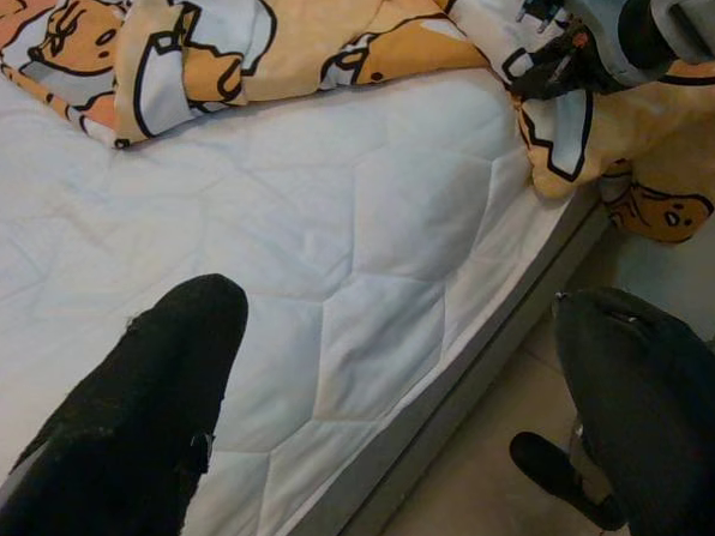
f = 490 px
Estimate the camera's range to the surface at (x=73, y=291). ~367 mm
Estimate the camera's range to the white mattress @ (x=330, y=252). ~374 mm
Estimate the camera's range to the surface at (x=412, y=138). ~407 mm
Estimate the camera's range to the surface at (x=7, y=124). ~479 mm
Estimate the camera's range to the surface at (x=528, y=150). ~422 mm
